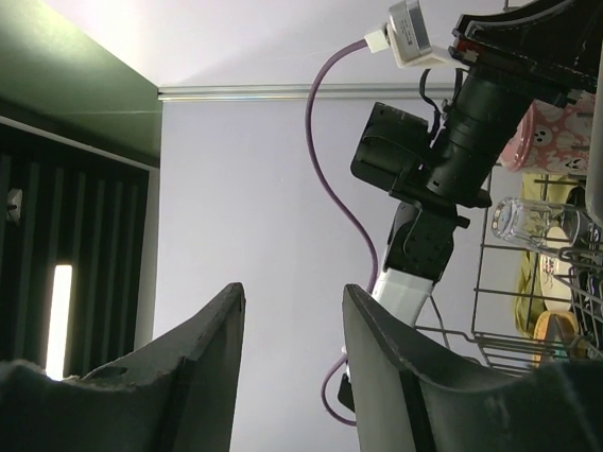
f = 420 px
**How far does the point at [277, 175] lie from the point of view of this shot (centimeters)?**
104.0

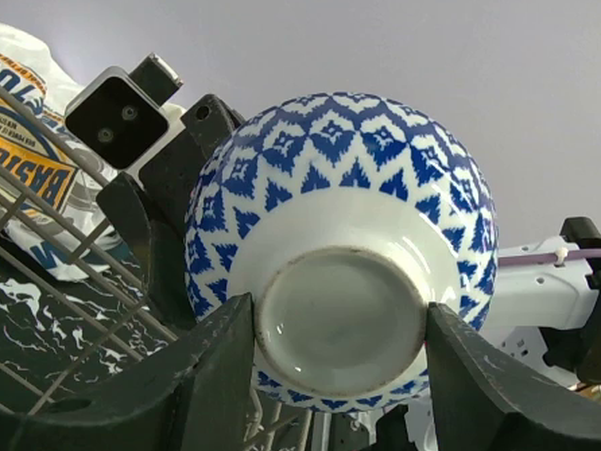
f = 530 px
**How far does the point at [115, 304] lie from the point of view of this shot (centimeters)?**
57.3

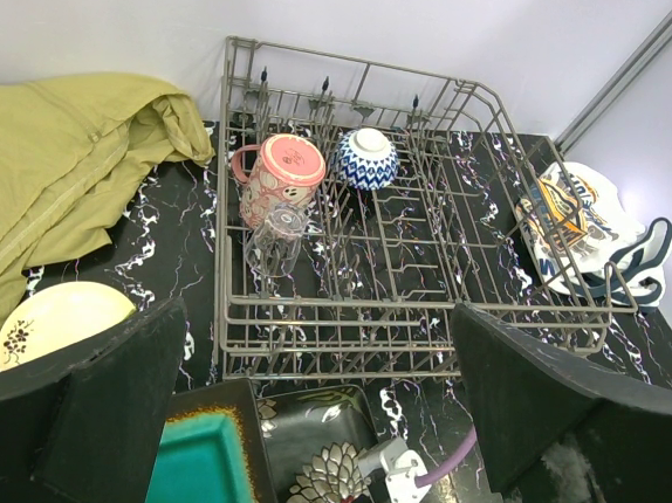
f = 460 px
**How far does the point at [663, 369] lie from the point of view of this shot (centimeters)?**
75.4

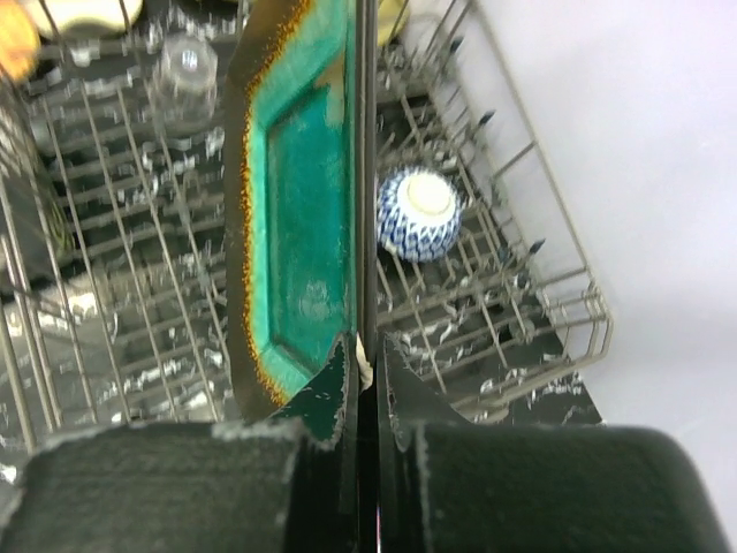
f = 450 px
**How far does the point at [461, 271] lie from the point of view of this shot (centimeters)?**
60.3

